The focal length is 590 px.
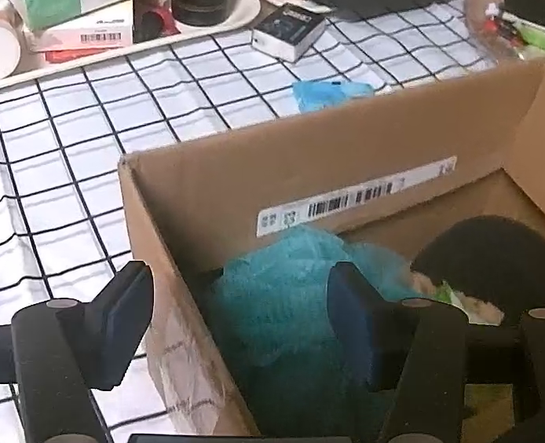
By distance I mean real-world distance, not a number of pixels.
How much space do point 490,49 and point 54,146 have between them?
0.470 m

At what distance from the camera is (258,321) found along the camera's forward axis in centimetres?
25.7

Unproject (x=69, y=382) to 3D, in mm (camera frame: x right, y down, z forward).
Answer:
(-29, 24, 79)

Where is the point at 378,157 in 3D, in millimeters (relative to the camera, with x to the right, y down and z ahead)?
(54, -32, 293)

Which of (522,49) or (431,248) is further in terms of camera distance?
(522,49)

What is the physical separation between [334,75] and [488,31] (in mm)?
220

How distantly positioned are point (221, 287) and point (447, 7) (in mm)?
565

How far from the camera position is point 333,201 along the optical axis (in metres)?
0.298

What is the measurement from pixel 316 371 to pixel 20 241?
0.815 ft

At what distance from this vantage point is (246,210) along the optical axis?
27.5 centimetres

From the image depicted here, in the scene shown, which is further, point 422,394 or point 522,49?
point 522,49

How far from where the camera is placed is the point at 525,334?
0.302ft

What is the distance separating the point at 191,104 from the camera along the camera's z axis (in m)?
0.506

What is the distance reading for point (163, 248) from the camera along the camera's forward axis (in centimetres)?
19.3

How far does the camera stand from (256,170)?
0.260 meters

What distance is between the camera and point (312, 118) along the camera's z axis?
0.841 feet

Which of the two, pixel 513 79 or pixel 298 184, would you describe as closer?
pixel 298 184

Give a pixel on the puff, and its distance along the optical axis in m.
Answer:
(287, 287), 0.262 m
